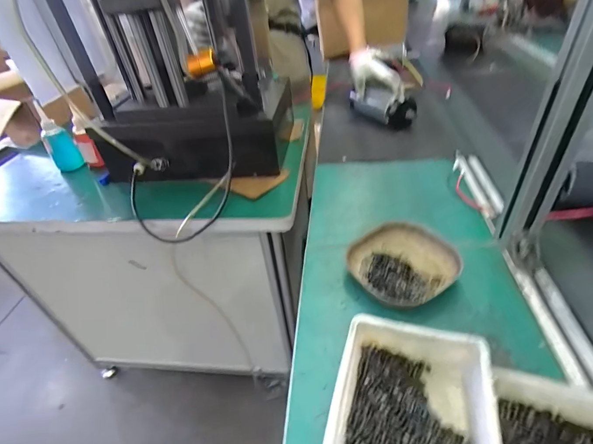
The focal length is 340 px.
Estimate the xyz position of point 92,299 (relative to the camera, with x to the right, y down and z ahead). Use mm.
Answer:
(-554, 210, 910)

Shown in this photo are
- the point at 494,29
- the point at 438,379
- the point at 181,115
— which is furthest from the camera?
the point at 494,29

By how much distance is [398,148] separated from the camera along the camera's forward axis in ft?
2.89

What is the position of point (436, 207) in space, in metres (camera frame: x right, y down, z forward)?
(0.246, -0.026, 0.593)

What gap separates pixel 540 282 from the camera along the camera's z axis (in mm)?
456

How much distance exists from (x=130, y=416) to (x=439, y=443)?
1133 mm

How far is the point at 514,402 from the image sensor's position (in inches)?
13.00

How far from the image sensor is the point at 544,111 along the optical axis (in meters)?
0.39

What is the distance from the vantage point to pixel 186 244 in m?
0.72

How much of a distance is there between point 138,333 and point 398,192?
0.84 meters

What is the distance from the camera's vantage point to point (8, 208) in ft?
3.63

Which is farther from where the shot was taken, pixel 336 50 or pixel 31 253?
pixel 336 50

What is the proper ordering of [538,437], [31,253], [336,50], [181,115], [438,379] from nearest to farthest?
[538,437] → [438,379] → [181,115] → [31,253] → [336,50]

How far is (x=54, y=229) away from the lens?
0.68 metres

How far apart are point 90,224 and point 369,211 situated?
21.21 inches

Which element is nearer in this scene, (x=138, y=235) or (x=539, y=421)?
(x=539, y=421)

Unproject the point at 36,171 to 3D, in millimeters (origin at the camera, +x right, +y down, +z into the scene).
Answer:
(-829, -163, 1072)

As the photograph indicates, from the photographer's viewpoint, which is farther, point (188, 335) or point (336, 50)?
point (336, 50)

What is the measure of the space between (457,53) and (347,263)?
44.42 inches

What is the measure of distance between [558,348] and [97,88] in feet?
2.82

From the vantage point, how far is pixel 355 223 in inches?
23.51

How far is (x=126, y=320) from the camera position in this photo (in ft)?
3.13

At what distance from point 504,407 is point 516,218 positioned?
0.26m
